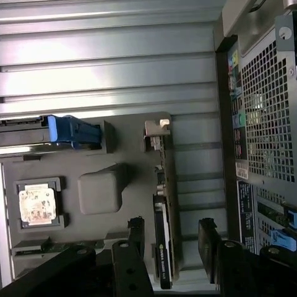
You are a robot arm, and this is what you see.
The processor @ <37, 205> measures 43 millimetres across.
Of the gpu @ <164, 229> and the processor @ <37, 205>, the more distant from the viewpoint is the processor.
